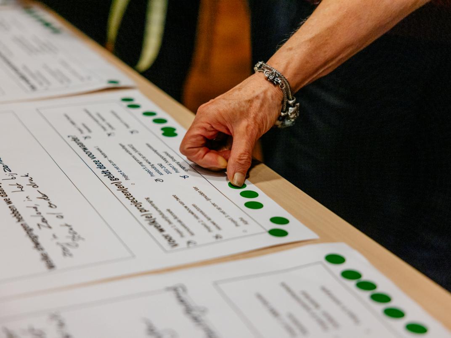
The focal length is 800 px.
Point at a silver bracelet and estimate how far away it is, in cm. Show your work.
Pixel: (286, 91)
Edge pixels: (262, 61), (293, 123)
Size in pixels = √((293 - 262)² + (123 - 61)²) = 69 px
True size ≈ 6.8 cm
Distance = focal length · true size / size in pixels = 800 · 6.8 / 69 = 78.8 cm
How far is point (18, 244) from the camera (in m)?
0.606
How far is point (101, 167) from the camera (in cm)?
72.6
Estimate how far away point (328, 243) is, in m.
0.634
